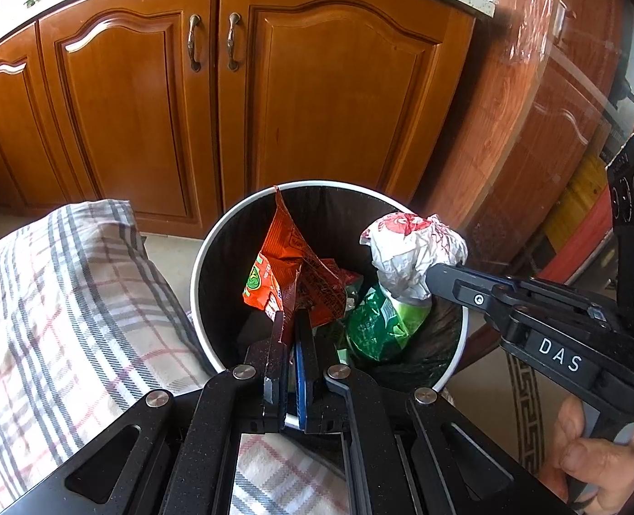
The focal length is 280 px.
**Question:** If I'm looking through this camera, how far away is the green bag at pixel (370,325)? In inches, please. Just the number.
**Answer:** 9.8

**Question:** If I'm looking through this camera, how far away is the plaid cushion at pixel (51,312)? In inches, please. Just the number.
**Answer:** 5.3

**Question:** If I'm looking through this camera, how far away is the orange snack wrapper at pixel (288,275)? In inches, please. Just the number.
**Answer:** 4.4

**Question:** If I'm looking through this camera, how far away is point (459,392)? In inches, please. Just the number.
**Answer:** 25.3

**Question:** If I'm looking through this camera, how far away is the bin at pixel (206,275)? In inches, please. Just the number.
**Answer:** 7.0

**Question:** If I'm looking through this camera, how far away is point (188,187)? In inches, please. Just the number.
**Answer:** 23.7

